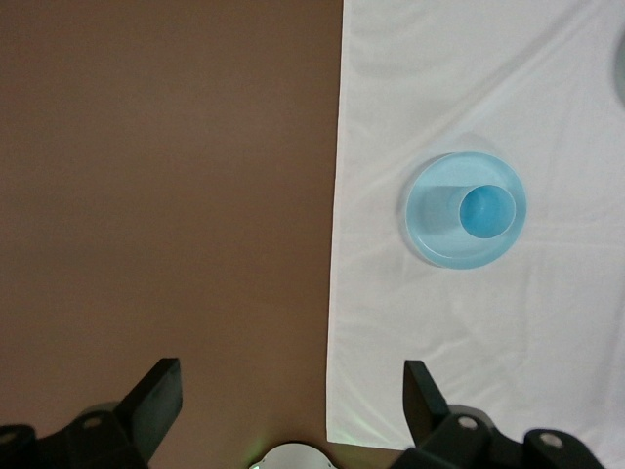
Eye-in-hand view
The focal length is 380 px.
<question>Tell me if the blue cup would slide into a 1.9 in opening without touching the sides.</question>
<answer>No</answer>
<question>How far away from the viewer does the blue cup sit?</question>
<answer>The camera sees the blue cup at a depth of 22.5 in.</answer>
